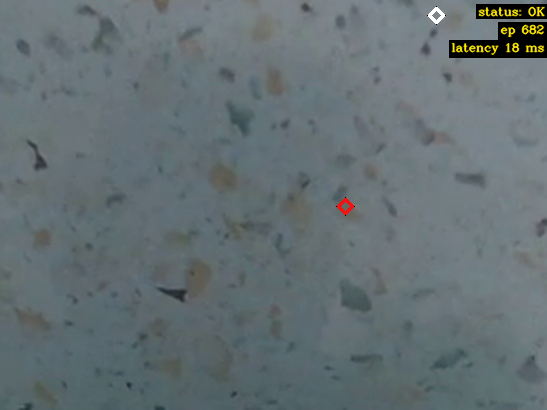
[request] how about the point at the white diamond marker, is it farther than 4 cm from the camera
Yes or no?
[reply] Yes
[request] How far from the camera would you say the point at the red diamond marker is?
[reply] 9.4 cm
